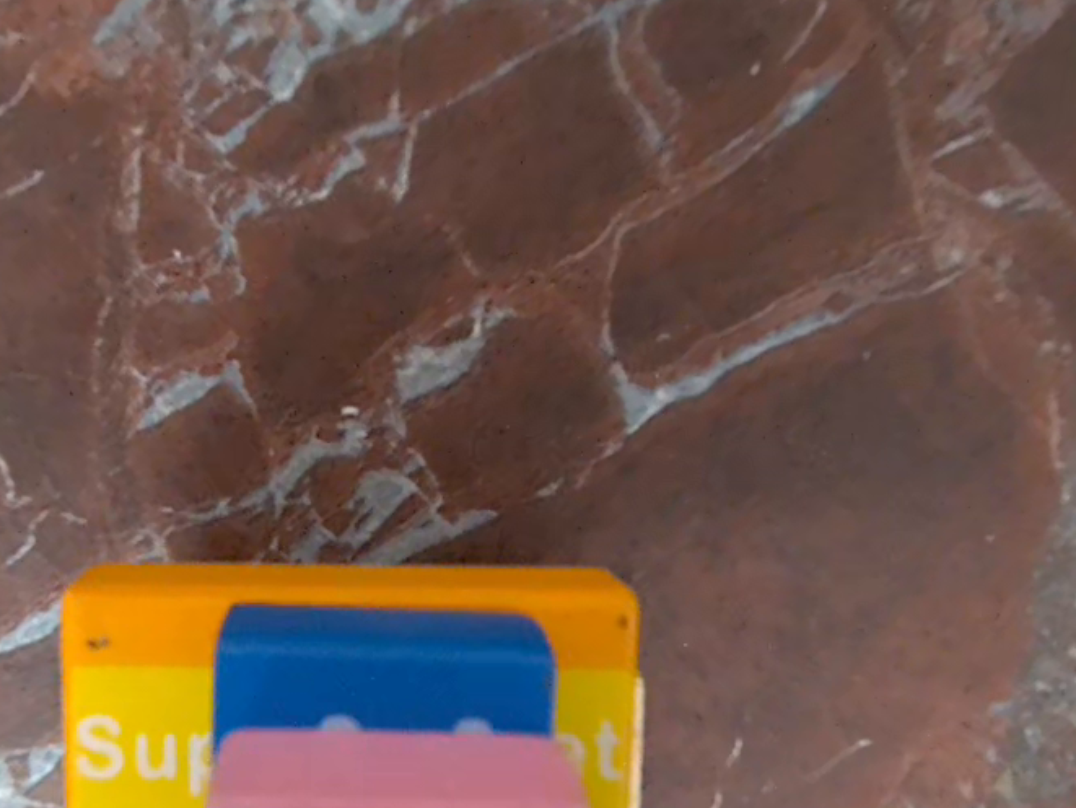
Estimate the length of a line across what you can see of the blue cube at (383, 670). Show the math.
Actual size: about 3.0 cm
Edges: (215, 678), (555, 662)
Size in the image = sqrt((555 - 215)^2 + (678 - 662)^2) = 340 px
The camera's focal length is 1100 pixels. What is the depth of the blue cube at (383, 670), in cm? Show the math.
Depth = focal length * actual size / size in the image = 1100 * 3.0 / 340 = 9.7 cm
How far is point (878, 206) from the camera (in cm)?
14.9
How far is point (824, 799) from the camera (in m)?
0.160
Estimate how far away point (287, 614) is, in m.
0.101
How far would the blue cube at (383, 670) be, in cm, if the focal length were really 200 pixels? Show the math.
Depth = focal length * actual size / size in the image = 200 * 3.0 / 340 = 1.8 cm
